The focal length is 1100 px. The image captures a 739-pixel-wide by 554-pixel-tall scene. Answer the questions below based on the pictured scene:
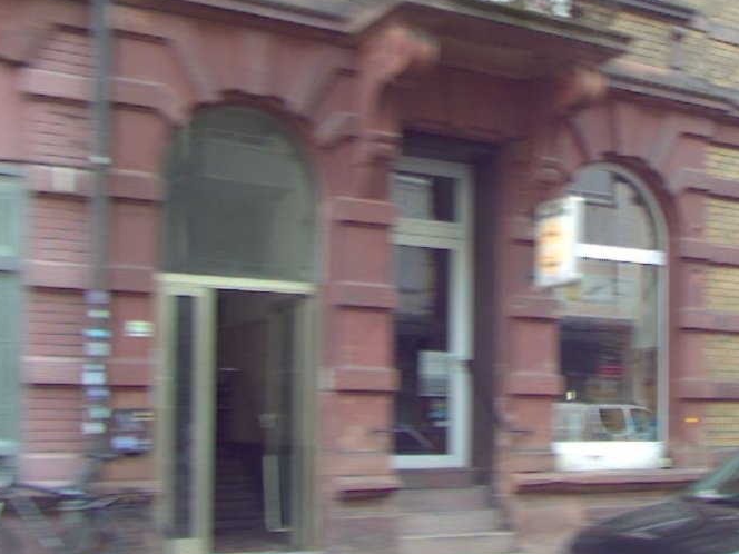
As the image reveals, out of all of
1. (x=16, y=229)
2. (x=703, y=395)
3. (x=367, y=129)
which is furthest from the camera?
(x=703, y=395)

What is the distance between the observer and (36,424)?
832cm

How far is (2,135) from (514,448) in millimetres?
4997

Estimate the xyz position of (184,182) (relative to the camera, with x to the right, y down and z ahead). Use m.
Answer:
(-2.29, -1.11, 14.20)

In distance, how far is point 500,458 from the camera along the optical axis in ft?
33.0

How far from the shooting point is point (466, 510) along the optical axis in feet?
32.4

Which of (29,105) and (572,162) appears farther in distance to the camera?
(572,162)

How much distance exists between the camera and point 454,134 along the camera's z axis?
34.0 feet

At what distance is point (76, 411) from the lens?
8.50 m

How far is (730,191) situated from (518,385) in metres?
3.46

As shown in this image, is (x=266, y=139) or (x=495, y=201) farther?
(x=266, y=139)

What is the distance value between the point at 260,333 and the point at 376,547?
3.04 m

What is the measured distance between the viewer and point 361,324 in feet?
30.9

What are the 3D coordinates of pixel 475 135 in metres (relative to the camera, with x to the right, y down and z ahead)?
(1.02, -1.27, 10.41)

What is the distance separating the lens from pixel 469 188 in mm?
10748

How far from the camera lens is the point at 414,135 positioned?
10.1 meters

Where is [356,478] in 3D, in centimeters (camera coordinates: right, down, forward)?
(-10, 163, 912)

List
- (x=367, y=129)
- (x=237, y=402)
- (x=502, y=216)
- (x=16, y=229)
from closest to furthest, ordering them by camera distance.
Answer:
(x=16, y=229) → (x=367, y=129) → (x=502, y=216) → (x=237, y=402)

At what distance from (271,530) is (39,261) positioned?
307 cm

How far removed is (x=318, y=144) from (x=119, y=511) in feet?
10.9

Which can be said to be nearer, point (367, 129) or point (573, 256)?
point (367, 129)

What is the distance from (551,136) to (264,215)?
10.4 feet

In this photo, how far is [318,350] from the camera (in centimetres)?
948
